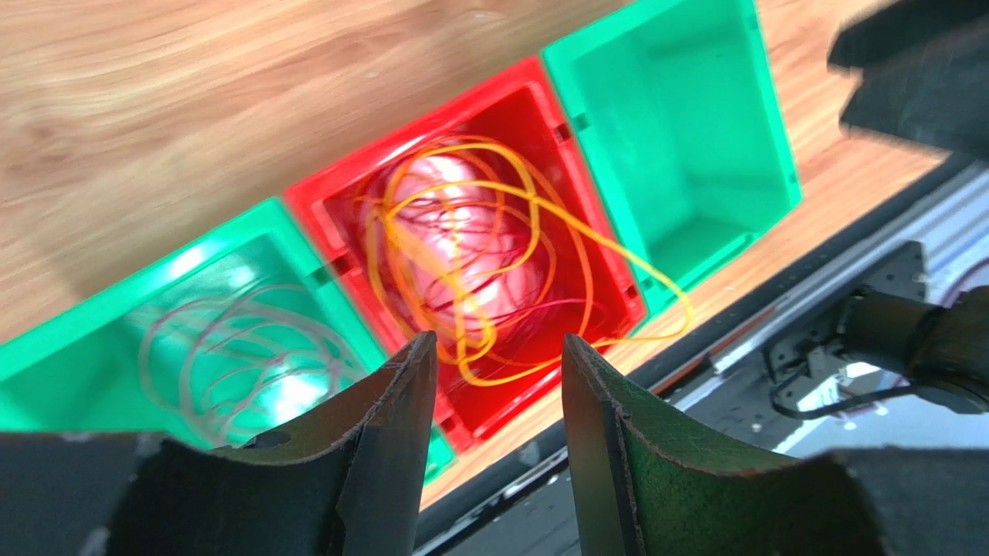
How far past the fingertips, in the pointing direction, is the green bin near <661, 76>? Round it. 23 cm.
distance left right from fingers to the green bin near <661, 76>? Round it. 10 cm to the right.
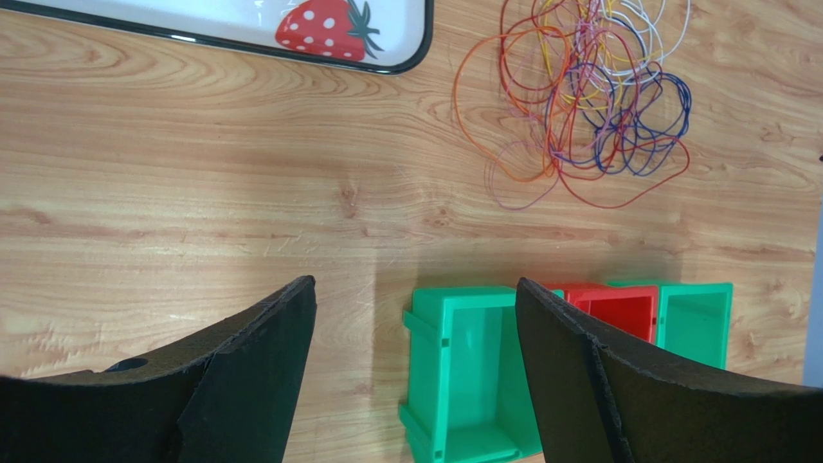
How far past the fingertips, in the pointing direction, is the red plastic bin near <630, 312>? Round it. 13 cm.
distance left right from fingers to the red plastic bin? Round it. 22 cm to the right.
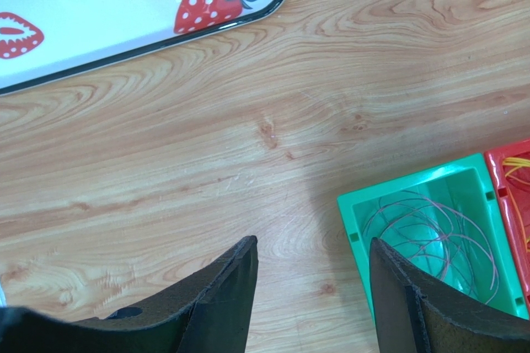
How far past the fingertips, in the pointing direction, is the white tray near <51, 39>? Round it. 28 cm.
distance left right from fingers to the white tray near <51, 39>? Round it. 27 cm to the left.
